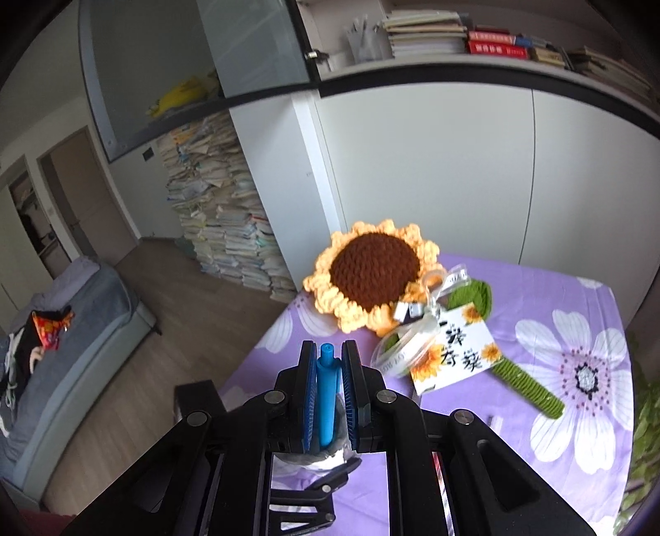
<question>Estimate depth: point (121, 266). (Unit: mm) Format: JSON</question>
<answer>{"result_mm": 2502}</answer>
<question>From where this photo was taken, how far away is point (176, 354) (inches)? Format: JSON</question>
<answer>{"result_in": 44.0}</answer>
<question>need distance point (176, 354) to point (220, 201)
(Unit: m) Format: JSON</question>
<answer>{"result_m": 0.809}</answer>
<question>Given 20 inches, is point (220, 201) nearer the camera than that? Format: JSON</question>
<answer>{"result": false}</answer>
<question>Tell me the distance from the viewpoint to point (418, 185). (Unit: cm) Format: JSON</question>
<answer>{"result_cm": 57.3}</answer>
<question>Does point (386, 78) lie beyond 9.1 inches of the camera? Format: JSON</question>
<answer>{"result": true}</answer>
